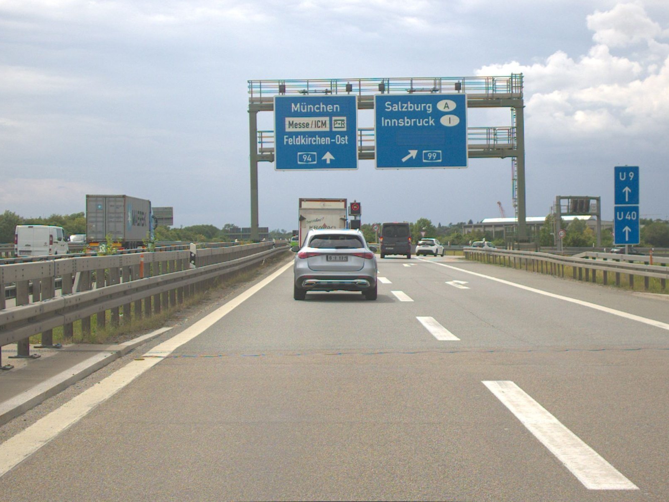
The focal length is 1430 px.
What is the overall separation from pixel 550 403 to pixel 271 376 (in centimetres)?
332

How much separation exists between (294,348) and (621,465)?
922cm

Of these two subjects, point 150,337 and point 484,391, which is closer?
point 484,391

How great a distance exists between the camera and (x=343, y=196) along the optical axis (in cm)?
6483

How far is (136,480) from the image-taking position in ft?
28.4

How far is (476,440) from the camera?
10.4 m

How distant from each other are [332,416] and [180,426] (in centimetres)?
134

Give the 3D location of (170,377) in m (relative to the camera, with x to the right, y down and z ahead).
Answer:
(-1.66, 1.28, 14.52)

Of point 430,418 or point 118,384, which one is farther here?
point 118,384

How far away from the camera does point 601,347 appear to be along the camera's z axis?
61.4 feet

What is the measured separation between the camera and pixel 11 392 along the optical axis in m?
12.6

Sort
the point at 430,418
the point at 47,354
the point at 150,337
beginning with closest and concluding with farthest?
the point at 430,418, the point at 47,354, the point at 150,337

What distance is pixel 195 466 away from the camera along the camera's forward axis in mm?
9127

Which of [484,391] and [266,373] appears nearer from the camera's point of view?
[484,391]

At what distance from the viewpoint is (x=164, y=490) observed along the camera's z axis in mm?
8388

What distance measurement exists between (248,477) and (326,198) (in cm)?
5591

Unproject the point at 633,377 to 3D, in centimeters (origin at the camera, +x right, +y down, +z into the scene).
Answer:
(308, 130, 1474)

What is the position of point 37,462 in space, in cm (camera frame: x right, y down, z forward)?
(-194, 137, 937)

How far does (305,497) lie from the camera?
8.18 metres

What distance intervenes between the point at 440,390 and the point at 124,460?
469cm

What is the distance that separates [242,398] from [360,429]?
224 centimetres

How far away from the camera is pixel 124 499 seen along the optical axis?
809cm

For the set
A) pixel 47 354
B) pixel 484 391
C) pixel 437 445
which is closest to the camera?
pixel 437 445
